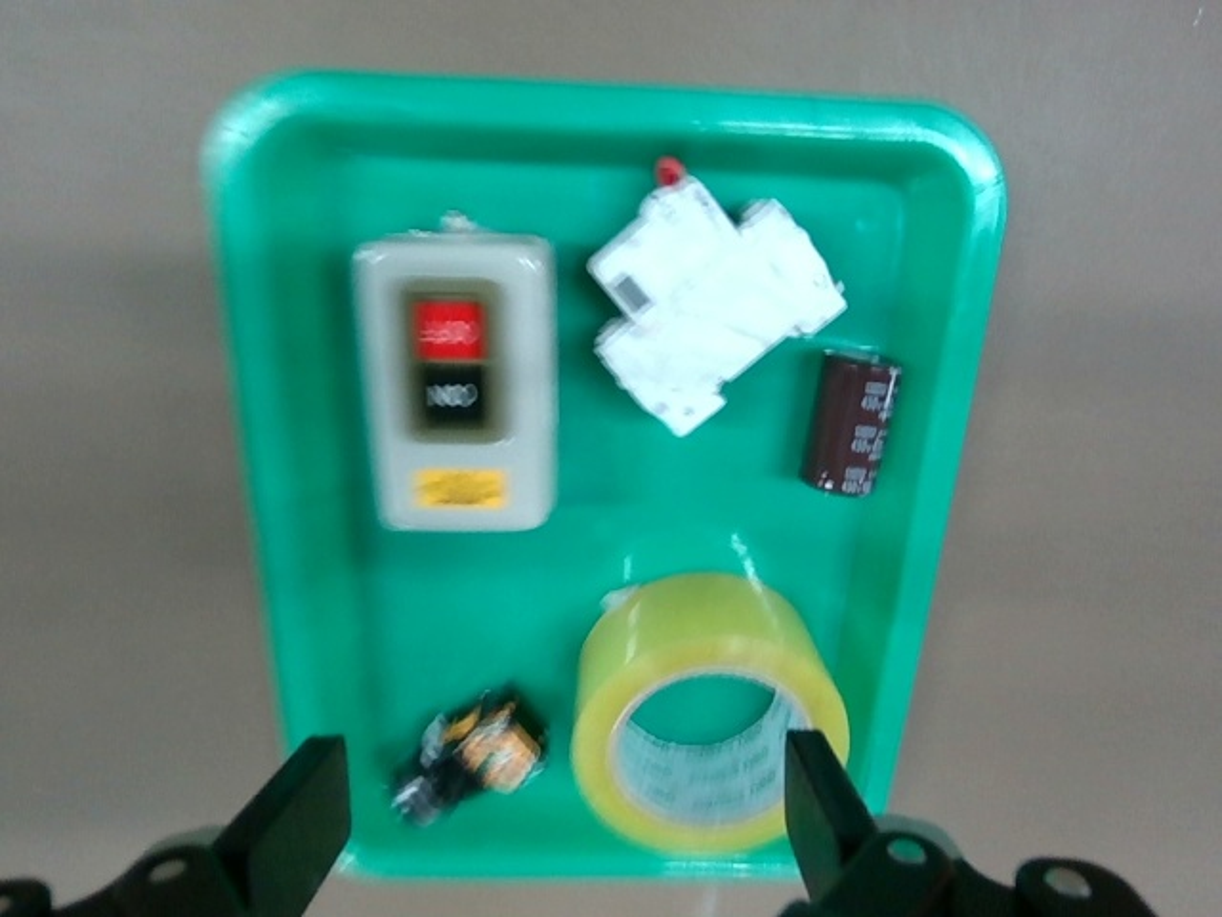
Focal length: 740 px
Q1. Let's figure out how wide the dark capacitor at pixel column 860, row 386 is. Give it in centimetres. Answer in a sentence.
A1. Side to side, the width of the dark capacitor at pixel column 860, row 386 is about 2.7 cm.

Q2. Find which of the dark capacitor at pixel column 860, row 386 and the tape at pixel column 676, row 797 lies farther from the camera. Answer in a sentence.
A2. Given the dark capacitor at pixel column 860, row 386 and the tape at pixel column 676, row 797, the farther one from the lens is the tape.

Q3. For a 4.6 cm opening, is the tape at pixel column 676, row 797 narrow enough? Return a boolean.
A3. false

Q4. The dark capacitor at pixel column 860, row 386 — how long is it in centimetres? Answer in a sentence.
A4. Judging from the image, the dark capacitor at pixel column 860, row 386 is about 5.1 cm long.

